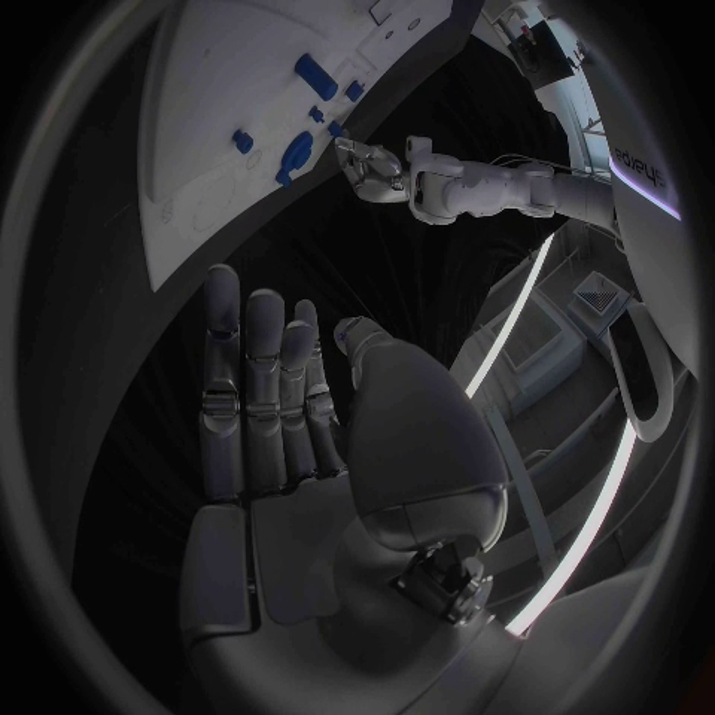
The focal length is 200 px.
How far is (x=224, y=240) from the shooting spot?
26.9 centimetres

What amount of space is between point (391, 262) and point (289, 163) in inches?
26.04

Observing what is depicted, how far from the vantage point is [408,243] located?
842 mm

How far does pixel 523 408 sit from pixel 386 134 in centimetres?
248.5

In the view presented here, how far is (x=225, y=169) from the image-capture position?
0.130m

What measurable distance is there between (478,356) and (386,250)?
2.598 meters

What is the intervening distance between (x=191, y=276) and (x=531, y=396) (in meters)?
2.724

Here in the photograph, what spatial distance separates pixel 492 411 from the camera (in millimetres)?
1911

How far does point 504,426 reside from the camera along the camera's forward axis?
166.4 centimetres

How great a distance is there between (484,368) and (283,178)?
7.131 feet

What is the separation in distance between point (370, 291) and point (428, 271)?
1.236 ft

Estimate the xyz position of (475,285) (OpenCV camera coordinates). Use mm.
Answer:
(846, -391, 1186)

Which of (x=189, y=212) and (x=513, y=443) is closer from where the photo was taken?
(x=189, y=212)

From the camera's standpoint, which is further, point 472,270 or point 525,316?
point 525,316

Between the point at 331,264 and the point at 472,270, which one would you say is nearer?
the point at 331,264

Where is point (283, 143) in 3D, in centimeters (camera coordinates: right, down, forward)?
(-8.5, -21.3, 18.8)

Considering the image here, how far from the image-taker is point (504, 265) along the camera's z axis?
4.037ft

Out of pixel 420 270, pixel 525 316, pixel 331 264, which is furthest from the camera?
pixel 525 316

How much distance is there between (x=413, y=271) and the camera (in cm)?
90.4

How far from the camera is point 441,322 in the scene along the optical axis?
3.760ft

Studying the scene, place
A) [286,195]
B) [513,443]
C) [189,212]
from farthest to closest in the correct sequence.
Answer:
1. [513,443]
2. [286,195]
3. [189,212]

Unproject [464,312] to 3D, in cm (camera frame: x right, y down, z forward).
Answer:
(76.3, -24.4, 123.2)

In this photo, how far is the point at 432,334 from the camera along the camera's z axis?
1.132 m
